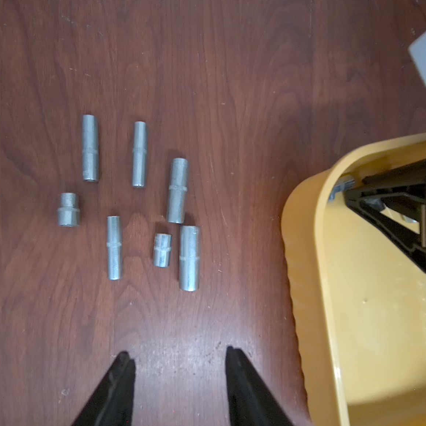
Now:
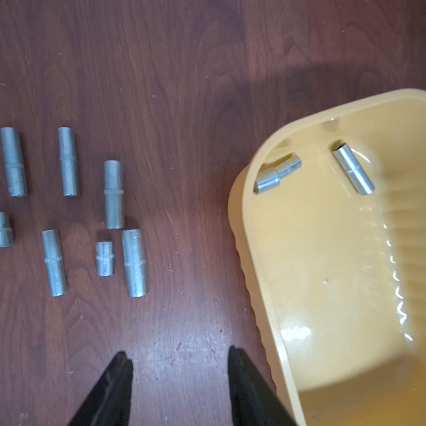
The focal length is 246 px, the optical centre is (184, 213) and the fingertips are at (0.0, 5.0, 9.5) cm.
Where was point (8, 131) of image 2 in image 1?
[89, 118]
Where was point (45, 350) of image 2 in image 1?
[93, 331]
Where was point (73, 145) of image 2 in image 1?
[146, 139]
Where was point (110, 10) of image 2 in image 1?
[193, 19]
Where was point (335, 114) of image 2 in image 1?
[411, 141]
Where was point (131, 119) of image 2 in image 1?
[200, 122]
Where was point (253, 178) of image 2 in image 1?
[328, 192]
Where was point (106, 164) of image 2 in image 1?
[176, 161]
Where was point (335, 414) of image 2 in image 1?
out of view
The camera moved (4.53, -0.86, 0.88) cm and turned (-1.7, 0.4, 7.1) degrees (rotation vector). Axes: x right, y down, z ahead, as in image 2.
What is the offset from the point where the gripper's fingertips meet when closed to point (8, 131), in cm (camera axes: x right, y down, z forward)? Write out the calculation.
In image 1: (89, 118)
Lens distortion: small
Corrected for the turn = (89, 118) rotated by (1.7, -0.4, -7.1) degrees = (74, 122)
Parallax in x = 74 - 8 = 66 px
Pixels from centre = 74 - 184 = -110 px
Depth = (focal length * move right - pixels from centre * move ahead) / parallax = (246 * 4.53 - (-110) * 0.88) / 66 = (1114.38 - (-96.8)) / 66 = 1211.18 / 66 = 18.4 cm
Right of the camera ≈ -13.2 cm
Down from the camera ≈ -5.8 cm
Offset = (right, down, depth) - fingertips = (-13.2, -5.8, 18.4) - (0.0, 5.0, 9.5) = (-13.2, -10.8, 8.9) cm
If I closed now, would that point be between the fingertips? no
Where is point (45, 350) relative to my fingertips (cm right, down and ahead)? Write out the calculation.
In image 1: (93, 331)
Lens distortion: small
Corrected for the turn = (93, 331) rotated by (1.7, -0.4, -7.1) degrees = (107, 333)
Parallax in x = 107 - 45 = 62 px
Pixels from centre = 107 - 184 = -77 px
Depth = (focal length * move right - pixels from centre * move ahead) / parallax = (246 * 4.53 - (-77) * 0.88) / 62 = (1114.38 - (-67.76)) / 62 = 1182.14 / 62 = 19.1 cm
Right of the camera ≈ -10.8 cm
Down from the camera ≈ 10.0 cm
Offset = (right, down, depth) - fingertips = (-10.8, 10.0, 19.1) - (0.0, 5.0, 9.5) = (-10.8, 5.0, 9.6) cm
If I closed now, would that point be between the fingertips? no
